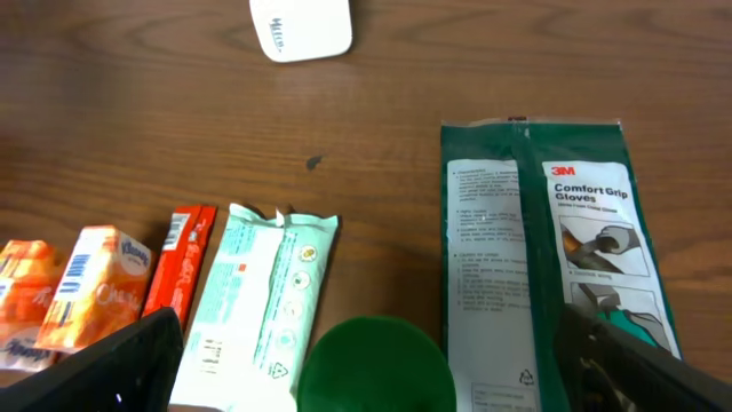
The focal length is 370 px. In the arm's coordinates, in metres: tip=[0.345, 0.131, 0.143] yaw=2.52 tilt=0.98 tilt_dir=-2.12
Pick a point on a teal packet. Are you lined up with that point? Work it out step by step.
Teal packet: at (257, 302)
Spot straight below the gripper: (379, 373)
Gap right in the picture ~ -0.080 m
Gap up in the picture ~ 0.048 m
Picture right, in the arm's axes = (cos(yaw), sin(yaw)) = (cos(2.52), sin(2.52)) = (-0.813, 0.582)
Picture up, in the arm's axes = (-sin(yaw), cos(yaw)) = (-0.582, -0.813)
Move = gap right * picture right + gap up * picture up = -0.080 * (-0.813, 0.582) + 0.048 * (-0.582, -0.813) = (0.037, -0.086) m
Goal = tip + move = (0.345, 0.131) + (0.037, -0.086) = (0.382, 0.045) m
Length of the move = sqrt(0.037**2 + (-0.086)**2) = 0.094 m
Lined up (within 0.02 m)? 0.094 >= 0.02, so no
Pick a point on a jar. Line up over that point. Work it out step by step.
Jar: at (378, 372)
Spot straight below the gripper: (379, 373)
Gap right in the picture ~ 0.000 m
Gap up in the picture ~ 0.000 m
Picture right, in the arm's axes = (cos(yaw), sin(yaw)) = (cos(2.52), sin(2.52)) = (-0.813, 0.582)
Picture up, in the arm's axes = (-sin(yaw), cos(yaw)) = (-0.582, -0.813)
Move = gap right * picture right + gap up * picture up = 0.000 * (-0.813, 0.582) + 0.000 * (-0.582, -0.813) = (0.000, 0.000) m
Goal = tip + move = (0.345, 0.131) + (0.000, 0.000) = (0.345, 0.131) m
Length of the move = sqrt(0.000**2 + 0.000**2) = 0.000 m
Lined up before moving (within 0.02 m)? 0.000 < 0.02, so yes
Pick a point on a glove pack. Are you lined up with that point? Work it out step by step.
Glove pack: at (538, 263)
Spot straight below the gripper: (379, 373)
Gap right in the picture ~ 0.098 m
Gap up in the picture ~ 0.070 m
Picture right, in the arm's axes = (cos(yaw), sin(yaw)) = (cos(2.52), sin(2.52)) = (-0.813, 0.582)
Picture up, in the arm's axes = (-sin(yaw), cos(yaw)) = (-0.582, -0.813)
Move = gap right * picture right + gap up * picture up = 0.098 * (-0.813, 0.582) + 0.070 * (-0.582, -0.813) = (-0.120, 0.000) m
Goal = tip + move = (0.345, 0.131) + (-0.120, 0.000) = (0.225, 0.131) m
Length of the move = sqrt((-0.120)**2 + 0.000**2) = 0.120 m
Lined up (within 0.02 m)? 0.120 >= 0.02, so no
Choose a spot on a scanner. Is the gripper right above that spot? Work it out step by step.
Scanner: at (300, 29)
Spot straight below the gripper: (379, 373)
Gap right in the picture ~ -0.070 m
Gap up in the picture ~ 0.295 m
Picture right, in the arm's axes = (cos(yaw), sin(yaw)) = (cos(2.52), sin(2.52)) = (-0.813, 0.582)
Picture up, in the arm's axes = (-sin(yaw), cos(yaw)) = (-0.582, -0.813)
Move = gap right * picture right + gap up * picture up = -0.070 * (-0.813, 0.582) + 0.295 * (-0.582, -0.813) = (-0.115, -0.281) m
Goal = tip + move = (0.345, 0.131) + (-0.115, -0.281) = (0.230, -0.150) m
Length of the move = sqrt((-0.115)**2 + (-0.281)**2) = 0.304 m
Lined up (within 0.02 m)? 0.304 >= 0.02, so no
